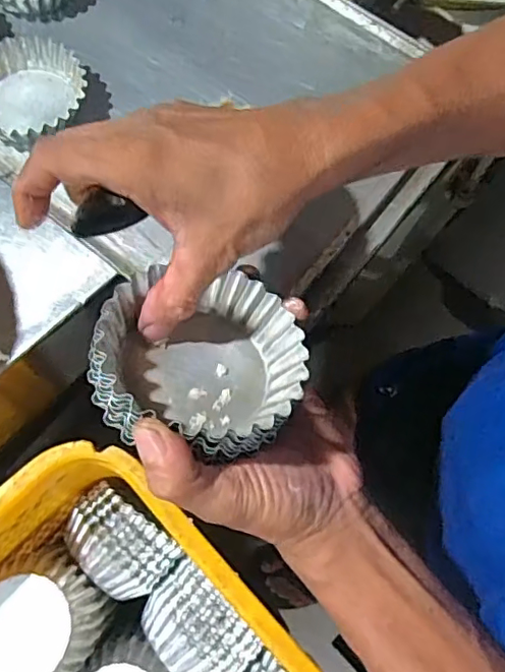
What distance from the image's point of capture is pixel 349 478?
0.302m

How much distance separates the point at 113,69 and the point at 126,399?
364 millimetres

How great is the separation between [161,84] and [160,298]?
0.292 metres

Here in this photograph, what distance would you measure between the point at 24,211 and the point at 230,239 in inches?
4.05

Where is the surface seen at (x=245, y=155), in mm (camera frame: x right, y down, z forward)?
(-3, -81, 254)

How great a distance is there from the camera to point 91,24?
0.506m

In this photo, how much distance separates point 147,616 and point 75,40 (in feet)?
1.663

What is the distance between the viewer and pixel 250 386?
0.985ft

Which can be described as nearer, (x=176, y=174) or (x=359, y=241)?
(x=176, y=174)

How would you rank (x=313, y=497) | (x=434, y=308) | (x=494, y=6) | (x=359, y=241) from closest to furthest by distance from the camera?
(x=313, y=497), (x=359, y=241), (x=494, y=6), (x=434, y=308)

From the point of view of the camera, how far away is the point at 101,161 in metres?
0.252

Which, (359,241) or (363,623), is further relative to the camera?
(359,241)

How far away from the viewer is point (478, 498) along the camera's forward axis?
0.360 meters

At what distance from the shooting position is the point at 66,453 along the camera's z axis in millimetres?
421

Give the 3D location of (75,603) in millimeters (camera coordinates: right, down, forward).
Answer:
(-141, 212, 469)

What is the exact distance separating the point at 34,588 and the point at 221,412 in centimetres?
28.7

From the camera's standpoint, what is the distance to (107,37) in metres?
0.505

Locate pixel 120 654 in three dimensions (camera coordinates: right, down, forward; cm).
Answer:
(-11.0, 26.4, 49.7)

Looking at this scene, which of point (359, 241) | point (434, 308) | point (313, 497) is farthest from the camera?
point (434, 308)

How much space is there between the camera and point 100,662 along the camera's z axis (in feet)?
1.609

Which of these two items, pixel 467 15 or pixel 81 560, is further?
pixel 467 15

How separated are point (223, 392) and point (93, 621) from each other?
0.298 metres

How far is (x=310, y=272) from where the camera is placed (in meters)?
0.445
